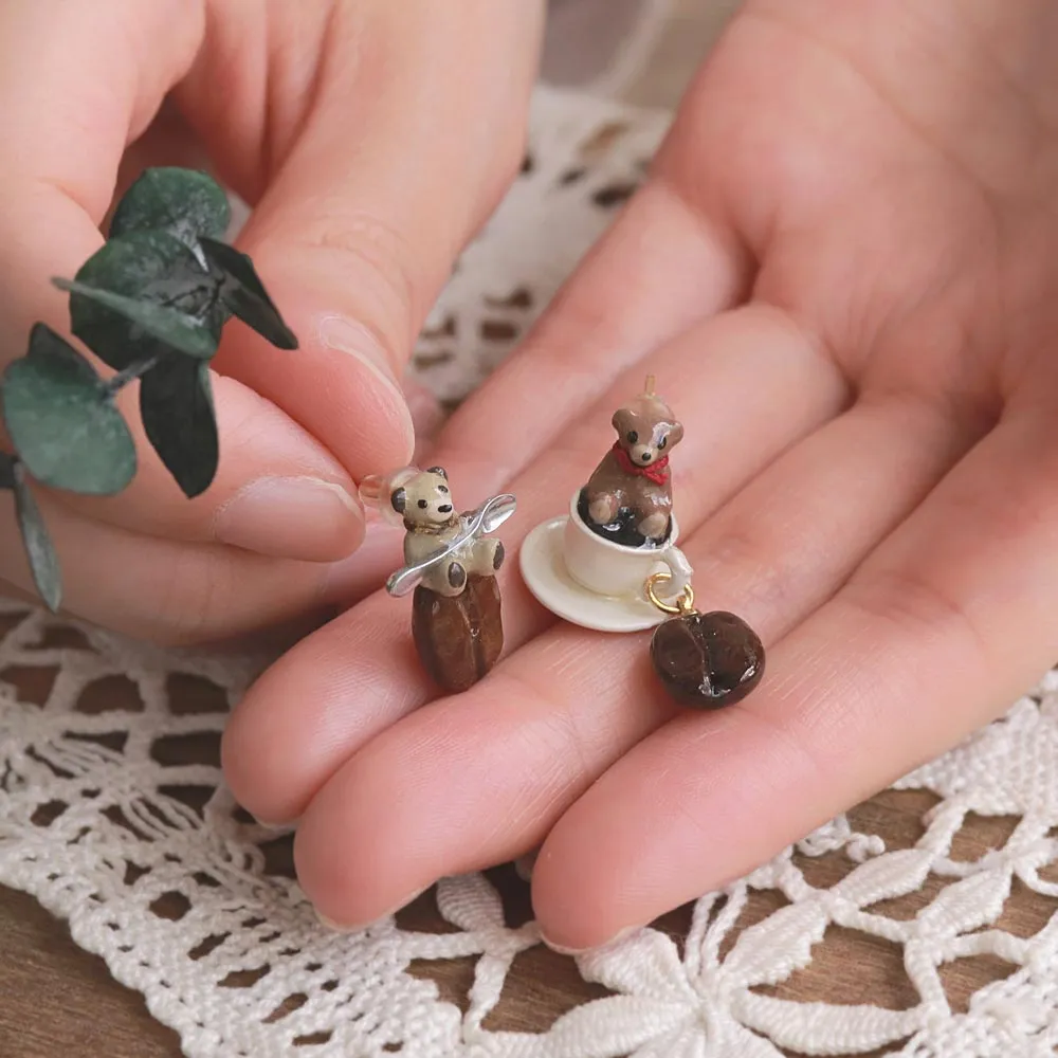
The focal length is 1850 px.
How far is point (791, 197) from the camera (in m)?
0.23
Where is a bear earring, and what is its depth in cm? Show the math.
Location: (641, 566)
Endpoints: (613, 420), (705, 706)
Size in pixels = √((705 - 613)² + (706 - 420)²) = 300 px
Actual size ≈ 2.8 cm
Depth = focal length · actual size / size in pixels = 1850 · 2.8 / 300 = 17.3 cm
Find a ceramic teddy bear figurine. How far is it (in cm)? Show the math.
Location: (447, 570)
Endpoints: (417, 467), (474, 682)
Size in pixels = √((474 - 417)² + (682 - 467)²) = 222 px
Actual size ≈ 2.0 cm
Depth = focal length · actual size / size in pixels = 1850 · 2.0 / 222 = 16.7 cm
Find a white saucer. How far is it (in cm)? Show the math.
Location: (572, 593)
Endpoints: (522, 546), (641, 631)
Size in pixels = √((641 - 522)² + (631 - 546)²) = 146 px
Actual size ≈ 1.4 cm
Depth = focal length · actual size / size in pixels = 1850 · 1.4 / 146 = 17.7 cm
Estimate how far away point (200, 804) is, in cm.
17.6
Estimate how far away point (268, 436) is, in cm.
16.1
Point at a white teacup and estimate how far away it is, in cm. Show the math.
Location: (621, 561)
Endpoints: (562, 545), (690, 579)
Size in pixels = √((690 - 562)² + (579 - 545)²) = 132 px
Actual size ≈ 1.3 cm
Depth = focal length · actual size / size in pixels = 1850 · 1.3 / 132 = 18.2 cm
